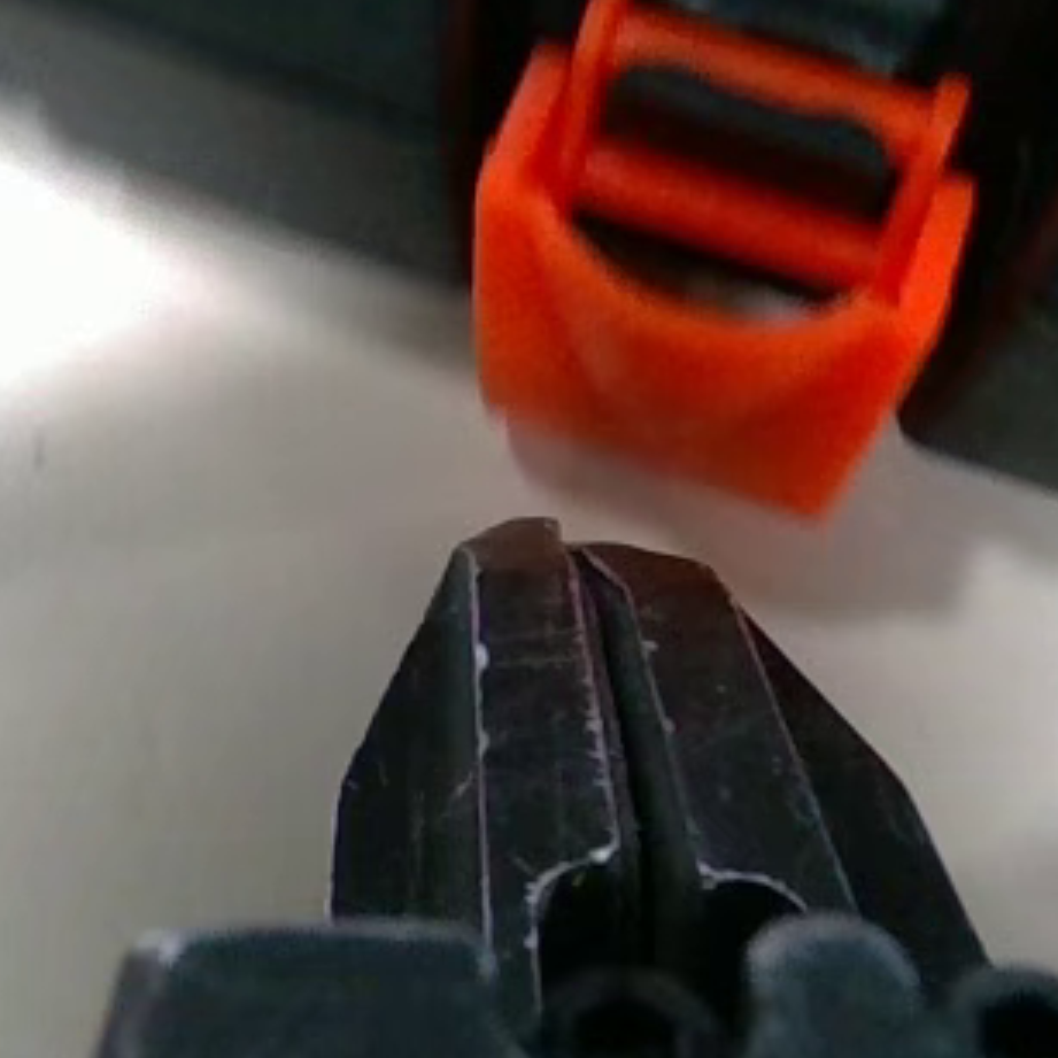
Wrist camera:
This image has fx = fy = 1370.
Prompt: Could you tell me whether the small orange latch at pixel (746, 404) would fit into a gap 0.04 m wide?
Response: Yep

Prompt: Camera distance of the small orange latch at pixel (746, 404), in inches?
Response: 3.3

